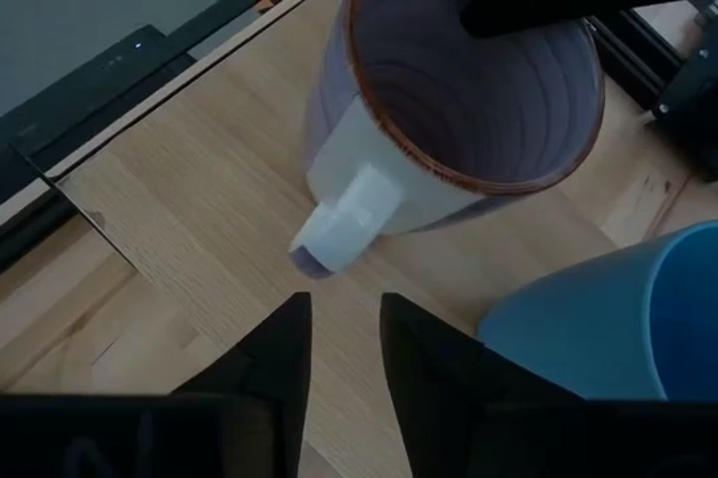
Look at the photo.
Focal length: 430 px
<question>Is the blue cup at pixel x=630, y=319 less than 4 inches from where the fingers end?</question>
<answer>Yes.</answer>
